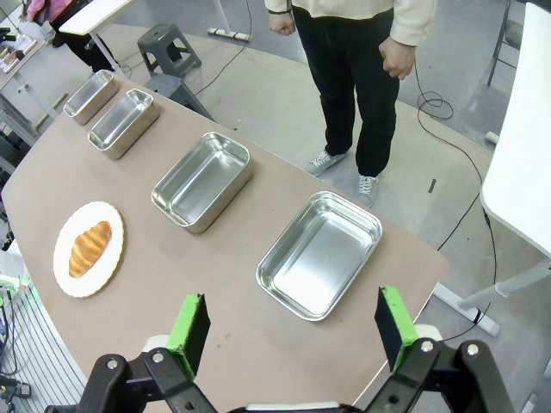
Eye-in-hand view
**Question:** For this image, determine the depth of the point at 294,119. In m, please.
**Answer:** 1.84 metres

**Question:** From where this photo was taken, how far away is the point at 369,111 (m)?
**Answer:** 1.06 metres

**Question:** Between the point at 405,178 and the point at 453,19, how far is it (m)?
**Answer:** 1.82 metres

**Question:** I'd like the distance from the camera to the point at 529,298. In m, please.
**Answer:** 1.09 metres

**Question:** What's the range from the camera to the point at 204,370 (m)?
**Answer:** 0.46 metres

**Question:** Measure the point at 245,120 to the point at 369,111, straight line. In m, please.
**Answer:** 1.02 metres

